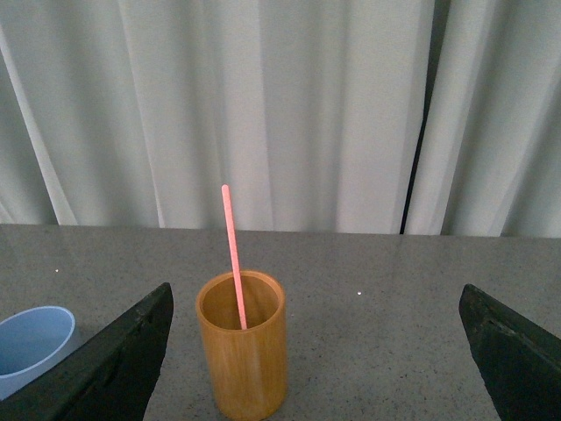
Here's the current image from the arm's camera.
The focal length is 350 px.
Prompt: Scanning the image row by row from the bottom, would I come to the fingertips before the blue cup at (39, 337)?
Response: no

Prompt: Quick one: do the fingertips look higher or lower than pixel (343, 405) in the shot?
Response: higher

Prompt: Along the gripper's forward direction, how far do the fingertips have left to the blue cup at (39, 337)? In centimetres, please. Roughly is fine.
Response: approx. 17 centimetres

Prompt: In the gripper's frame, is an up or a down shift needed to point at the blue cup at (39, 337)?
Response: down

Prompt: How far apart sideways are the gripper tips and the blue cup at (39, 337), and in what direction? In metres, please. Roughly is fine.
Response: left: 0.26 metres

